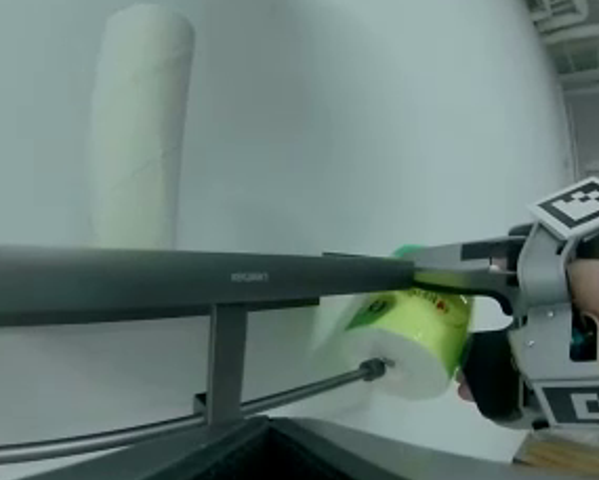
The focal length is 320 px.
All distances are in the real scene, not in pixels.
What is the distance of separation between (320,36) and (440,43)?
0.887ft

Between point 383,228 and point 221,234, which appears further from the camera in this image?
point 383,228

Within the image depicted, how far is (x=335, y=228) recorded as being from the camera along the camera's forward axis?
0.298 metres

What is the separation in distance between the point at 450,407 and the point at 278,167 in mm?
515

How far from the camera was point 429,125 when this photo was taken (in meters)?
0.406

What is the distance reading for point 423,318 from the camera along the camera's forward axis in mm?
219

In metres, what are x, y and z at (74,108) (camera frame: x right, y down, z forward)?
(-0.131, -0.082, 0.157)

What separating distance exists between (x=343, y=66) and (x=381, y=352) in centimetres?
27.0

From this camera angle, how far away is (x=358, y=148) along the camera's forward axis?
317 mm

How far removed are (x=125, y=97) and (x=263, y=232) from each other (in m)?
0.156

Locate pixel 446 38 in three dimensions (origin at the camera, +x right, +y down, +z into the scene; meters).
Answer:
(0.238, -0.323, 0.453)

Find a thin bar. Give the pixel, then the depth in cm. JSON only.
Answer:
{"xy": [101, 436], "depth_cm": 11.0}

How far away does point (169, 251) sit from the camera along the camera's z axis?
107mm

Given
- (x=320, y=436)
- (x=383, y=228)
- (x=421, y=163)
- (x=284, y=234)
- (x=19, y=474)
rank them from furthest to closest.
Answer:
(x=421, y=163) → (x=383, y=228) → (x=284, y=234) → (x=19, y=474) → (x=320, y=436)

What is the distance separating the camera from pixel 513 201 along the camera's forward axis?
0.646m

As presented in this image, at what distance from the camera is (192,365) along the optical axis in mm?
205

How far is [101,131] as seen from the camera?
103mm

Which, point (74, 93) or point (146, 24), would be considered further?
point (74, 93)

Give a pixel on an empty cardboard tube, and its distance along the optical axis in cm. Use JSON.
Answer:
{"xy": [139, 125], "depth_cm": 10.5}
